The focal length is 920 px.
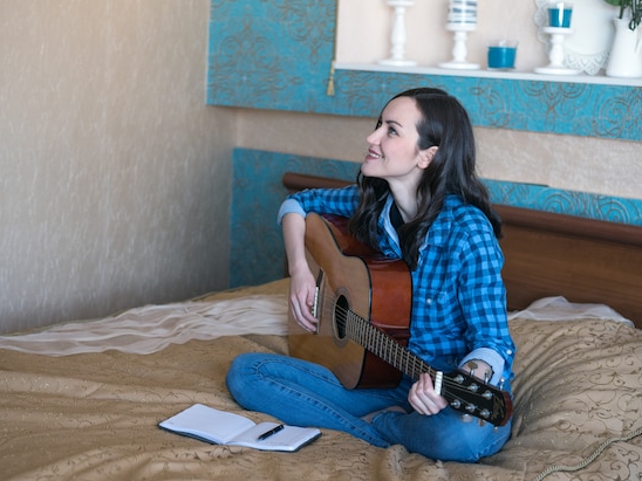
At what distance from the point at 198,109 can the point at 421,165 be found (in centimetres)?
155

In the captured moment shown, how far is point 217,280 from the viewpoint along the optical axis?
3575 millimetres

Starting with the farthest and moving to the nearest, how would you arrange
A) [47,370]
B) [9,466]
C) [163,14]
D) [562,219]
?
[163,14] → [562,219] → [47,370] → [9,466]

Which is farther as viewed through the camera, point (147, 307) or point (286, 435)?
point (147, 307)

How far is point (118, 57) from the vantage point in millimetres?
2978

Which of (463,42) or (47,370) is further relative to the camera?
(463,42)

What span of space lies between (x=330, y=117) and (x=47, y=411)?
5.41 feet

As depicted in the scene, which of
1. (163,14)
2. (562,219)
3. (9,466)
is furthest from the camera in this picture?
(163,14)

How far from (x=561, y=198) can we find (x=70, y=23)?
1.54 m

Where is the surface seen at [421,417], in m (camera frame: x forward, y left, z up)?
(1.80, -0.19, -0.34)

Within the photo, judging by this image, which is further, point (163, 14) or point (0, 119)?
point (163, 14)

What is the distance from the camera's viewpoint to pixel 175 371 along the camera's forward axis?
2.16m

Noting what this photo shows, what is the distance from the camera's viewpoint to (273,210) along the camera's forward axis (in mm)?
3423

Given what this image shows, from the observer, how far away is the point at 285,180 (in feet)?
10.6

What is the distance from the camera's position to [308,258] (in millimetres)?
2312

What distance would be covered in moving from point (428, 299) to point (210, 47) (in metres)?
1.77

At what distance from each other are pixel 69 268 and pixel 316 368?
1.19 meters

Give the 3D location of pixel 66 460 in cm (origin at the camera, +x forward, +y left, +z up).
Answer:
(159, 44, -38)

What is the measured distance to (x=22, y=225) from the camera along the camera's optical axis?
273 cm

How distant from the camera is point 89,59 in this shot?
2.87 meters

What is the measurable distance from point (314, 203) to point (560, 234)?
2.29 feet

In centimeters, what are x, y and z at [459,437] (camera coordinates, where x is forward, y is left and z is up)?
(174, -26, -37)

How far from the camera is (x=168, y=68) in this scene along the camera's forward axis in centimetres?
318
